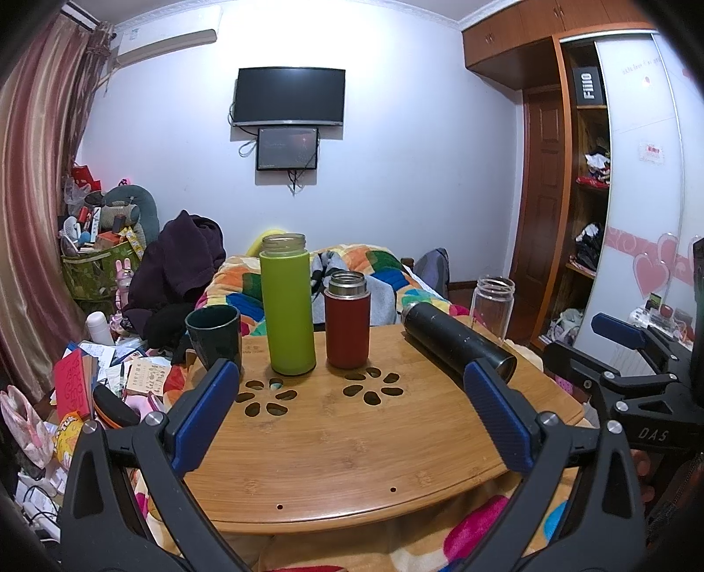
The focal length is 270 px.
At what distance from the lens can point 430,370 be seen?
36.1 centimetres

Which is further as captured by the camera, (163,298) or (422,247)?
(422,247)

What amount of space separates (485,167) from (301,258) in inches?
92.11

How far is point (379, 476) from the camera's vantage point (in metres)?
0.201

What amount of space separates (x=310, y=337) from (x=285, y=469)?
17.9 cm

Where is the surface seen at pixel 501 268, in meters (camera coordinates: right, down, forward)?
(1.529, -0.166, 2.466)

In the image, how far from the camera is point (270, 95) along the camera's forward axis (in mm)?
1401

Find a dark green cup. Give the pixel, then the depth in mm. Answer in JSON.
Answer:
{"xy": [214, 333], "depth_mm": 285}

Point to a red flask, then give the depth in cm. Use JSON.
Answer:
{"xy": [348, 319], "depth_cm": 33.8}

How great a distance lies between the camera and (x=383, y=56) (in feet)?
4.891

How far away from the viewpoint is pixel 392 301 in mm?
685

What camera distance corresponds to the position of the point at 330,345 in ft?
1.179

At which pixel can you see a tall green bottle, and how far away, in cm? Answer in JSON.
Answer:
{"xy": [288, 304], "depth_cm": 31.7}

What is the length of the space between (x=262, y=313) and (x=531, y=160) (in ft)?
8.408

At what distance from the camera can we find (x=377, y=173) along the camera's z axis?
1837 millimetres

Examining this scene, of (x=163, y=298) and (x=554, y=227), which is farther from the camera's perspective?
(x=554, y=227)

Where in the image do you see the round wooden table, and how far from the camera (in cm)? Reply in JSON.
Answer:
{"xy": [343, 453], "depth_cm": 22.8}

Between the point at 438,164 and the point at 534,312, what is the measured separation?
1572 mm

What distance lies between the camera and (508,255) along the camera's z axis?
240.2cm

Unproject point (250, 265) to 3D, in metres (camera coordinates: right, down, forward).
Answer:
(-0.388, -0.075, 0.980)

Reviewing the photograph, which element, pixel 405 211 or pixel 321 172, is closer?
pixel 321 172
